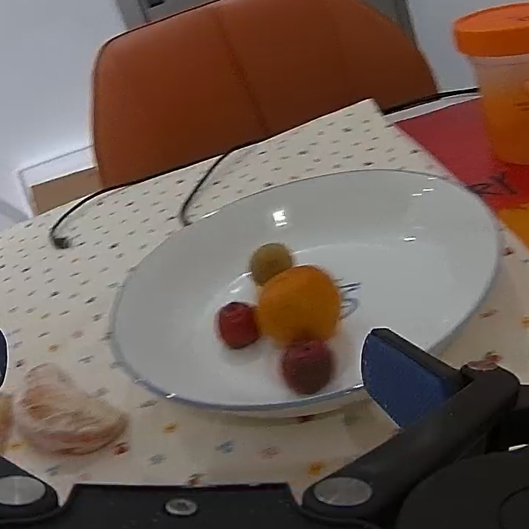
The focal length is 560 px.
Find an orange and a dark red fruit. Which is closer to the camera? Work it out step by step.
Orange: at (299, 302), depth: about 25.7 cm
Dark red fruit: at (238, 329), depth: about 28.6 cm
Comparison: 25.7 < 28.6
Closer to the camera: orange
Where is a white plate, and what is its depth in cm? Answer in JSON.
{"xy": [407, 245], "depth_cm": 30.6}
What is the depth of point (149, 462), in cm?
24.0
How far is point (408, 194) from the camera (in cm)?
32.1
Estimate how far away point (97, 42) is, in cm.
175.9
